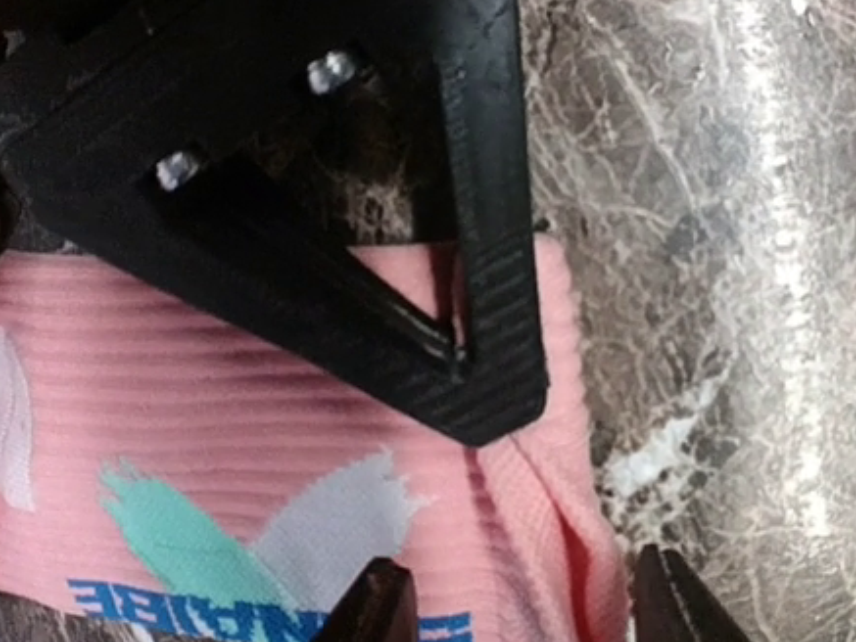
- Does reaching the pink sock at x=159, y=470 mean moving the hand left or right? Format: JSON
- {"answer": "left"}
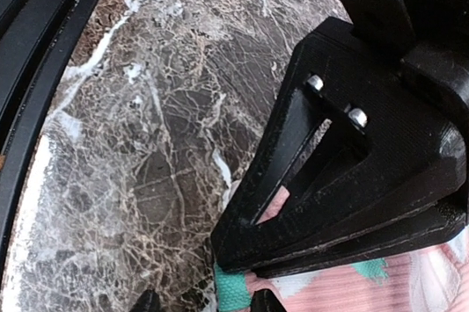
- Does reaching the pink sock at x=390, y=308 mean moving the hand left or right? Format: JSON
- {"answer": "right"}
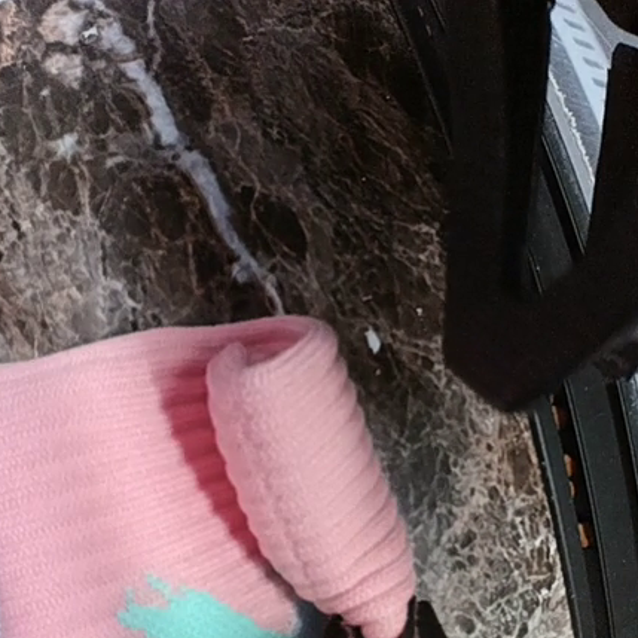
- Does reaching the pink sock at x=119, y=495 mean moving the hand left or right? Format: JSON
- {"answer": "left"}
